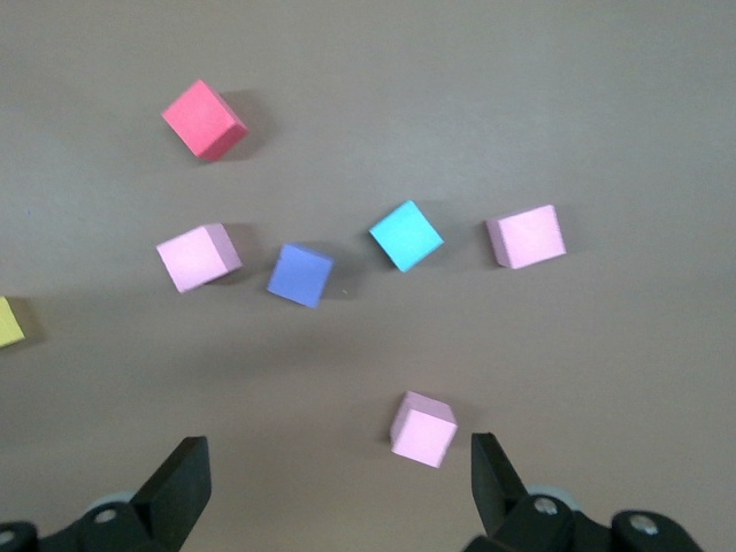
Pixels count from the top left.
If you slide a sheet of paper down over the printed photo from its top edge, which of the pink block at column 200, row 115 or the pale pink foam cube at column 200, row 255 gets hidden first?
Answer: the pink block
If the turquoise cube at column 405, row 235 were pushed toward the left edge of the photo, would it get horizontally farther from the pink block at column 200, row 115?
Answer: no
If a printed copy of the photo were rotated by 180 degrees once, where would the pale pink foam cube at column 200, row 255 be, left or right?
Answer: right
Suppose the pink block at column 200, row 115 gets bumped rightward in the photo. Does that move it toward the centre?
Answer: yes
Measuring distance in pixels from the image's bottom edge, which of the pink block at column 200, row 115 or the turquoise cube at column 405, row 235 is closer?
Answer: the turquoise cube
